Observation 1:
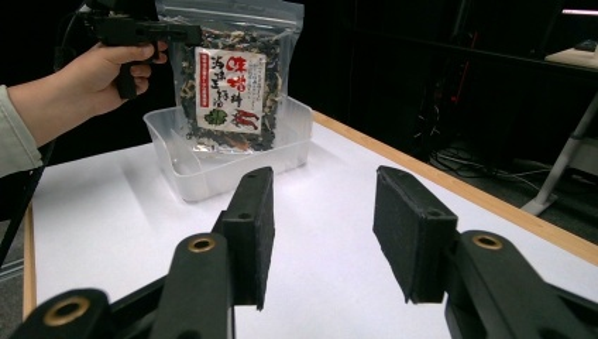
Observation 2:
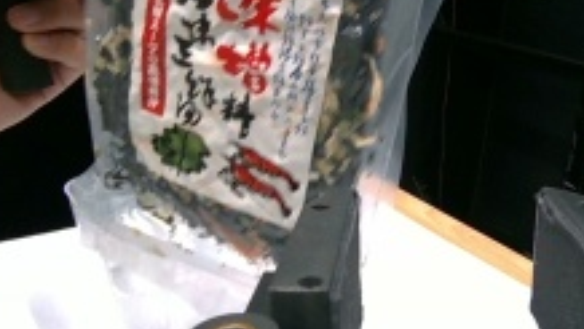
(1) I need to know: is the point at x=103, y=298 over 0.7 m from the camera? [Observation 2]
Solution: No
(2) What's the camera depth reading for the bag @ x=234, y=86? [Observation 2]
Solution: Approximately 0.279 m
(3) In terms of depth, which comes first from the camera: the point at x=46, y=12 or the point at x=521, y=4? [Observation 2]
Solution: The point at x=46, y=12
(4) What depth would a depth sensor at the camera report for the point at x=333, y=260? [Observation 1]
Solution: Approximately 0.342 m
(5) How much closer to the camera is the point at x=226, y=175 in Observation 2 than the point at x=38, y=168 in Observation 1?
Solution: 0.076 m
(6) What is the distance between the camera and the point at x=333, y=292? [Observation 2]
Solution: Approximately 0.072 m
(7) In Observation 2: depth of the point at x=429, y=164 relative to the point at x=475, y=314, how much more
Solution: Approximately 1.217 m
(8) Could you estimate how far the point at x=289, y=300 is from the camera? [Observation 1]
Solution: Approximately 0.298 m
